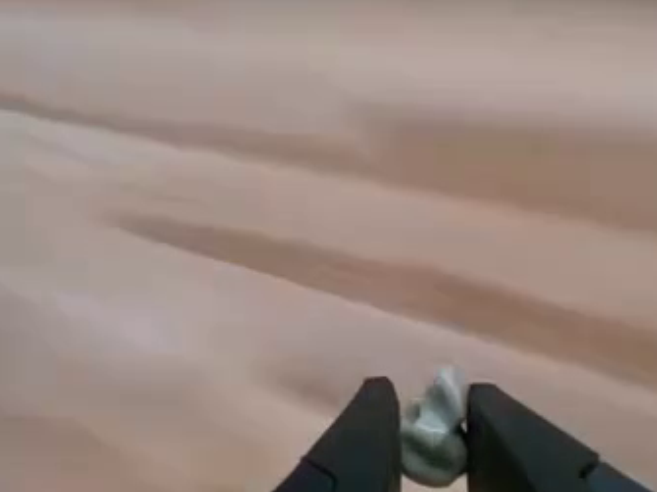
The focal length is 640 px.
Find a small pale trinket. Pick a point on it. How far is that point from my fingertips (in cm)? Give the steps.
Where the fingertips would meet: pixel (443, 405), depth ≈ 10.9 cm
Small pale trinket: pixel (434, 428), depth ≈ 10.6 cm
Ahead = object depth - fingertip depth = 10.6 - 10.9 = -0.3 cm
Right of the fingertips ≈ -0.2 cm
Down from the fingertips ≈ 0.3 cm
Straight-line distance = √(ahead² + right² + down²) = √((-0.3)² + (-0.2)² + 0.3²) = 0.5 cm
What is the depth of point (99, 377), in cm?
28.0
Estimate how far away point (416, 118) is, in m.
0.23
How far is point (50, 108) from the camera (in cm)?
31.8
